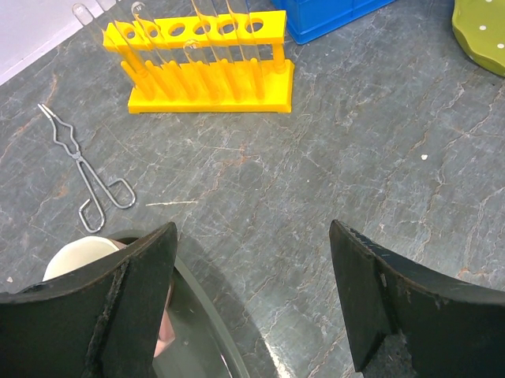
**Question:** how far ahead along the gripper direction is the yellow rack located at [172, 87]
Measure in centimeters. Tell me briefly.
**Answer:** Roughly 30.1 centimeters ahead of the tips.

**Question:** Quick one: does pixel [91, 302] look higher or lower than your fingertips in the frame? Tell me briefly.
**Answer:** Pixel [91, 302] is lower in the frame.

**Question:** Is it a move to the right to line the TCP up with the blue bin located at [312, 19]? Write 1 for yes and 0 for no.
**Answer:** 1

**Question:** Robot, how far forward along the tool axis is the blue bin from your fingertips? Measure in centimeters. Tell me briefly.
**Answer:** 35.9 centimeters from the fingertips.

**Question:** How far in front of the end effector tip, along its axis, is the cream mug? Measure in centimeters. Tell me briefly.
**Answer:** The cream mug is 4.9 centimeters ahead.

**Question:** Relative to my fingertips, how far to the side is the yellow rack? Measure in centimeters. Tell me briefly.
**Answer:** Roughly 11.5 centimeters to the left.

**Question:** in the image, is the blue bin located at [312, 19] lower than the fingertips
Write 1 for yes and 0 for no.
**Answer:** 0.

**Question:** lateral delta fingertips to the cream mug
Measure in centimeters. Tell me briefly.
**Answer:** It comes to 14.5 centimeters to the left.

